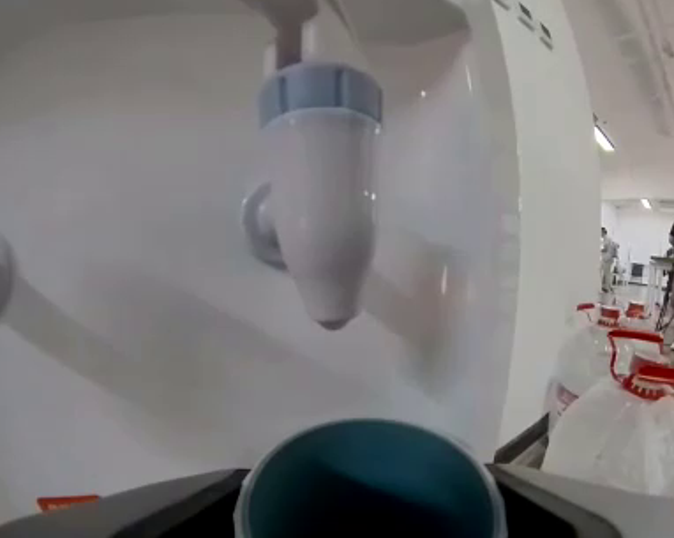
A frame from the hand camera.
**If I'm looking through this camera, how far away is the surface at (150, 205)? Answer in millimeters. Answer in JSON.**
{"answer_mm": 79}

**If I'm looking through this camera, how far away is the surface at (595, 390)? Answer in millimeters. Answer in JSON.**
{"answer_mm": 263}

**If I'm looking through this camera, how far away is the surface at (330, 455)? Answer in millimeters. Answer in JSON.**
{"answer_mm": 77}

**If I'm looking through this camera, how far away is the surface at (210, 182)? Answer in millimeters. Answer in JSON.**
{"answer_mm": 87}

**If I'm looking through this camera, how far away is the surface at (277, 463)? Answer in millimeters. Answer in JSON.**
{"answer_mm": 67}

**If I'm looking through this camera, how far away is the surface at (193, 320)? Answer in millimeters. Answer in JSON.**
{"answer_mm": 85}

